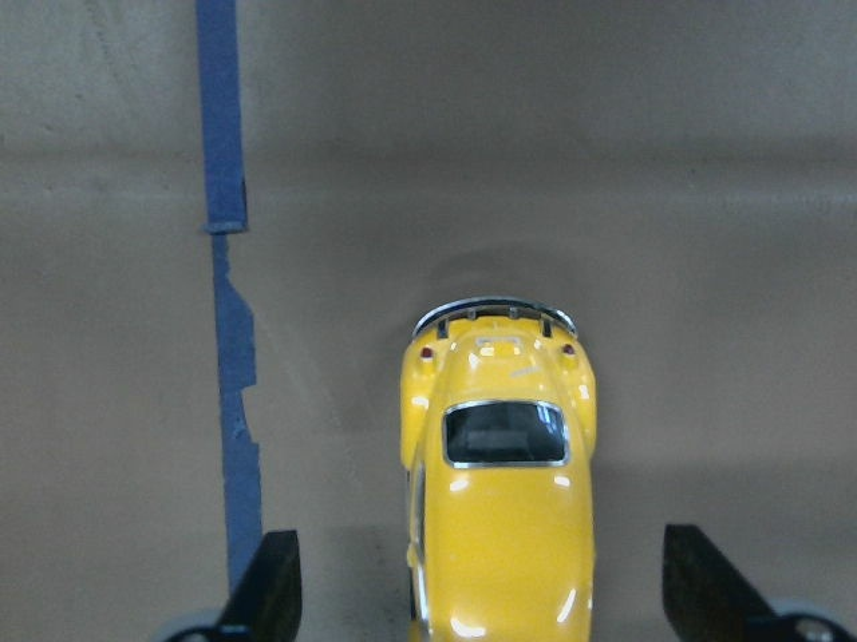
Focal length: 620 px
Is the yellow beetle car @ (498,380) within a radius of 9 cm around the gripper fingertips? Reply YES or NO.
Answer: YES
